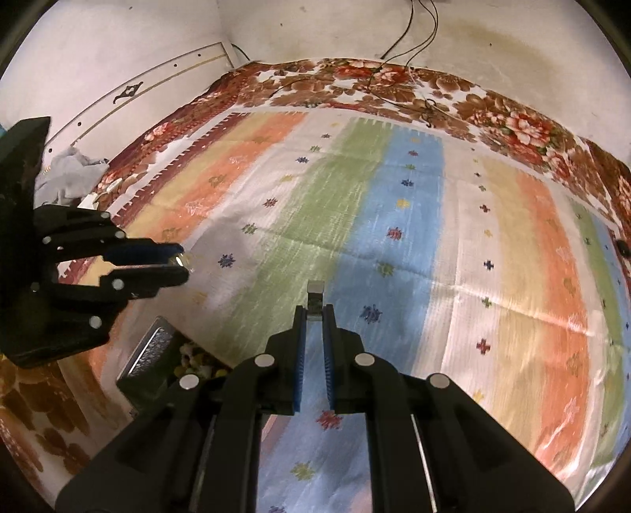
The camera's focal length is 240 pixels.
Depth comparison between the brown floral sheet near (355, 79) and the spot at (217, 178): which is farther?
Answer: The brown floral sheet near (355, 79)
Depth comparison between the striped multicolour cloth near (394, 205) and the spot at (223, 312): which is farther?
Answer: The striped multicolour cloth near (394, 205)
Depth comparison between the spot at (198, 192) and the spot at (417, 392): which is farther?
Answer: The spot at (198, 192)
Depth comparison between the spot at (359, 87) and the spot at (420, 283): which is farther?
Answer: The spot at (359, 87)
